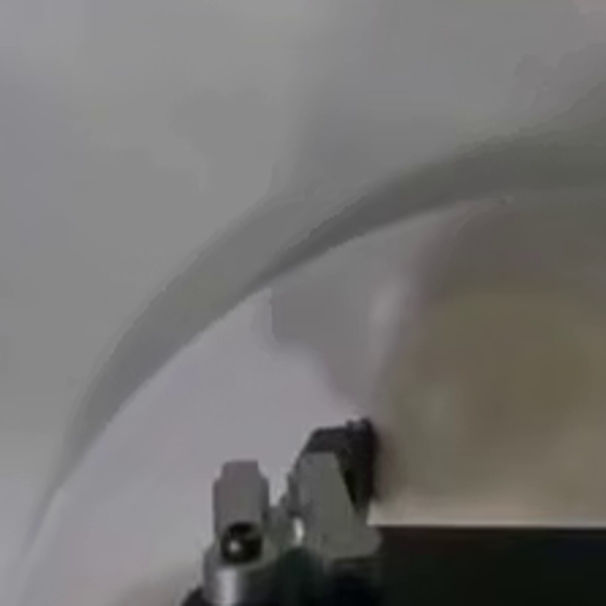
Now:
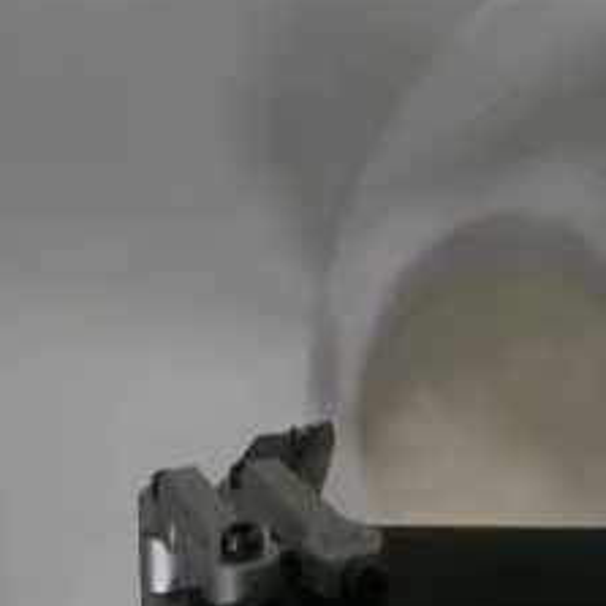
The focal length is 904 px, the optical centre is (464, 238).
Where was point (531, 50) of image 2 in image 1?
[219, 401]
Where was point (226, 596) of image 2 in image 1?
on the gripper
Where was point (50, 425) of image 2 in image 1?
out of view
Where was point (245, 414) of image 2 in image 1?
out of view
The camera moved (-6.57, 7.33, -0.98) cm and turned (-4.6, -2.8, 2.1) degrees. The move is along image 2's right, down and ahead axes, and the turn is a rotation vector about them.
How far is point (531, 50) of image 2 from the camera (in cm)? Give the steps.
In image 1: (219, 401)
Lens distortion: small
Corrected for the turn = (219, 401) rotated by (4.6, 2.8, -2.1) degrees = (273, 333)
Shift in y = 333 − 50 = 283 px
Pixels from centre = 333 − 238 = 95 px
Depth = (focal length × move down − pixels from centre × move ahead) ÷ shift = (904 × 7.33 − 95 × (-0.98)) ÷ 283 = (6626.32 − (-93.1)) ÷ 283 = 6719.42 ÷ 283 = 23.7 cm
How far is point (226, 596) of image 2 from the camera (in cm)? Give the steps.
In image 1: it moves with the camera, so can't triangulate
Estimated depth ≈ 14.1 cm
